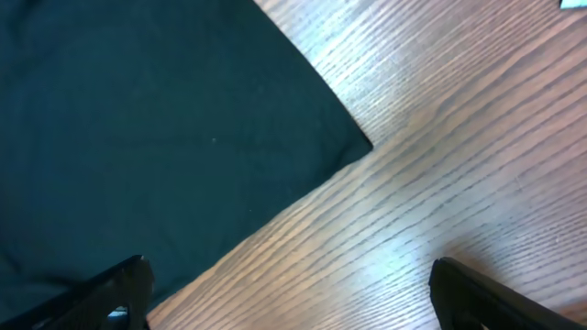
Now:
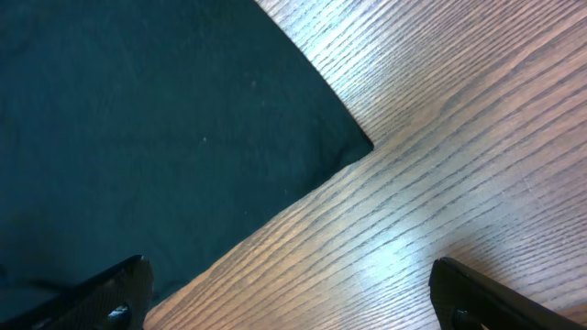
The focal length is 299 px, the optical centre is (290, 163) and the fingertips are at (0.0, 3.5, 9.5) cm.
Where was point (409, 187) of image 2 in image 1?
[407, 186]
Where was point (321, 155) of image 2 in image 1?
[323, 155]
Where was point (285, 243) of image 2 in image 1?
[288, 240]
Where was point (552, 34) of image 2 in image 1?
[539, 41]
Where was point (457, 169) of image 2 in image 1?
[452, 169]
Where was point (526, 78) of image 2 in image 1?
[516, 83]
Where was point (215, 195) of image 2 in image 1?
[222, 194]
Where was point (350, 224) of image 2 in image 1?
[351, 222]
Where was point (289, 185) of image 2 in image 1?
[292, 184]
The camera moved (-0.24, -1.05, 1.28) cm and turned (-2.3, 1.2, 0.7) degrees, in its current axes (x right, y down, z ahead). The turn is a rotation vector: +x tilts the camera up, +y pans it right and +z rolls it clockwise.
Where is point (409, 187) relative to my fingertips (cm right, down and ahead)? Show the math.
Same point in image 1: (407, 186)
Lens distortion: small
Without the rotation = (407, 186) rotated by (2.3, -1.2, -0.7) degrees = (400, 172)
Parallax in y = 172 - 187 = -15 px
Pixels from centre = 172 - 163 = 9 px
Depth = (focal length * move down - pixels from centre * move ahead) / parallax = (299 * (-1.05) - 9 * 1.28) / (-15) = (-313.95 - 11.52) / (-15) = -325.47 / (-15) = 21.7 cm
Right of the camera = (x - centre x) * depth / focal length = (409 - 290) * 21.7 / 299 = 8.6 cm
Down from the camera = (y - centre y) * depth / focal length = (187 - 163) * 21.7 / 299 = 1.7 cm
From the fingertips = (right, down, depth) - fingertips = (8.6, 1.7, 21.7) - (0.0, 3.5, 9.5) = (8.6, -1.8, 12.2) cm
Between the fingers? no
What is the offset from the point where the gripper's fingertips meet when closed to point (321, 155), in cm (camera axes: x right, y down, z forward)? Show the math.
Same point in image 1: (323, 155)
Lens distortion: small
Without the rotation = (323, 155) rotated by (2.3, -1.2, -0.7) degrees = (317, 143)
Parallax in y = 143 - 155 = -12 px
Pixels from centre = 143 - 163 = -20 px
Depth = (focal length * move down - pixels from centre * move ahead) / parallax = (299 * (-1.05) - (-20) * 1.28) / (-12) = (-313.95 - (-25.6)) / (-12) = -288.35 / (-12) = 24.0 cm
Right of the camera = (x - centre x) * depth / focal length = (321 - 290) * 24.0 / 299 = 2.5 cm
Down from the camera = (y - centre y) * depth / focal length = (155 - 163) * 24.0 / 299 = -0.6 cm
From the fingertips = (right, down, depth) - fingertips = (2.5, -0.6, 24.0) - (0.0, 3.5, 9.5) = (2.5, -4.1, 14.5) cm
Between the fingers? no
